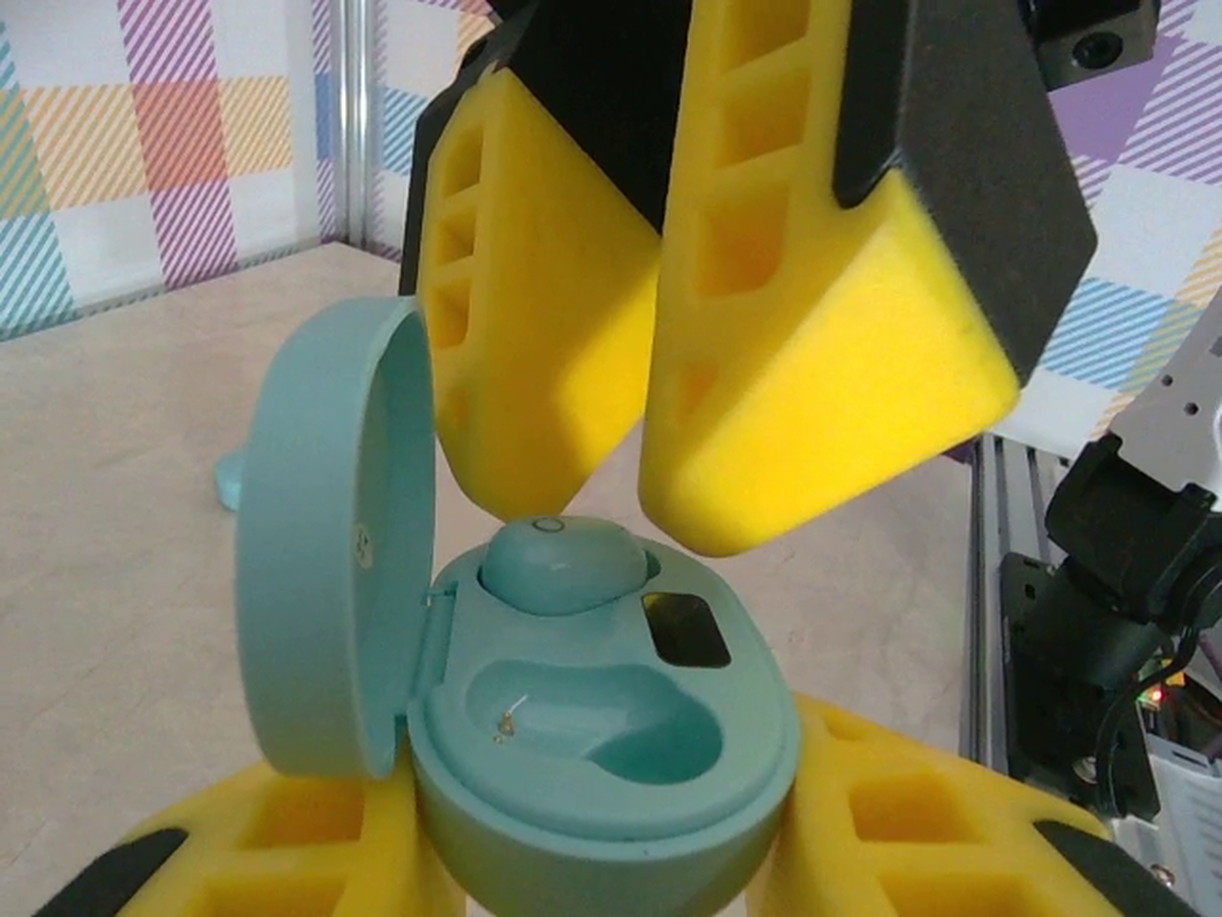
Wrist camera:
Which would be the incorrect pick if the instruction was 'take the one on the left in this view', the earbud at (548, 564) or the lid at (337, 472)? The earbud.
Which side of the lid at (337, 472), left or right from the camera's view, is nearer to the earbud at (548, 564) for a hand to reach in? Right.
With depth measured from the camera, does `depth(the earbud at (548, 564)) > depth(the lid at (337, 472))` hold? Yes.
